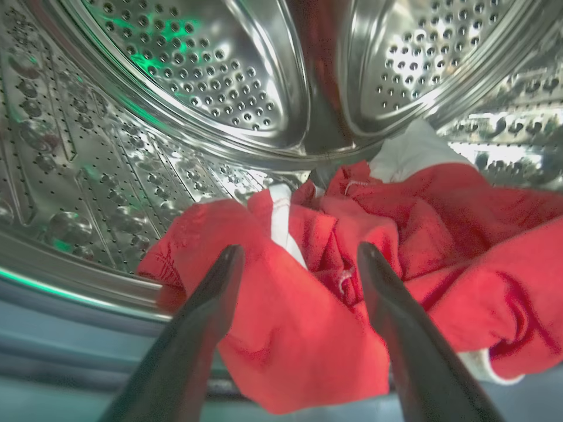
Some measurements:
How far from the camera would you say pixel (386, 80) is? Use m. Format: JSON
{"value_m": 0.313}
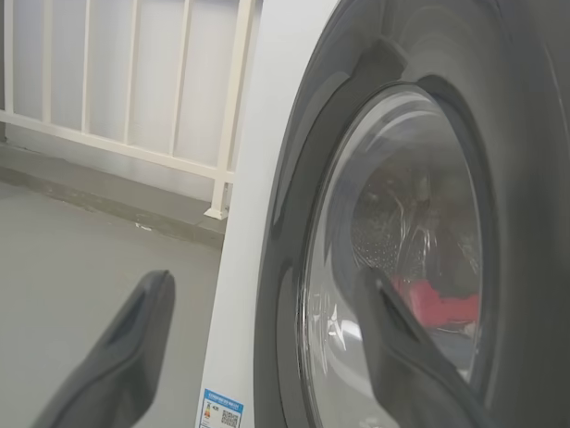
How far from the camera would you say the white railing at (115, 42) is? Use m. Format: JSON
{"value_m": 1.511}
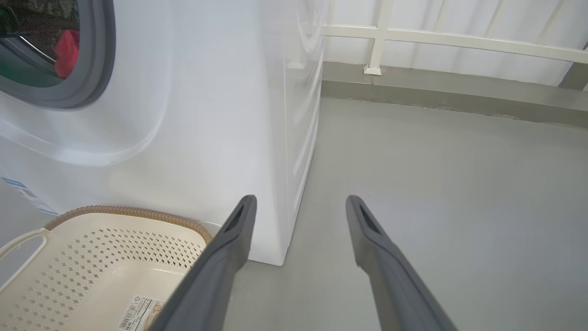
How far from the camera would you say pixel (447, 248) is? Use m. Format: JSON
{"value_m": 0.473}
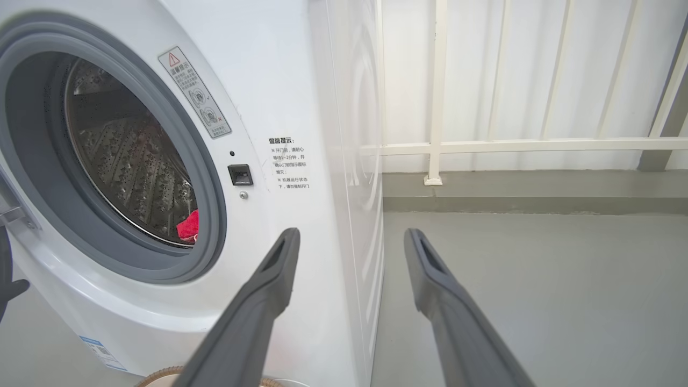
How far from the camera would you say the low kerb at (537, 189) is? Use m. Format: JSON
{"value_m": 1.017}
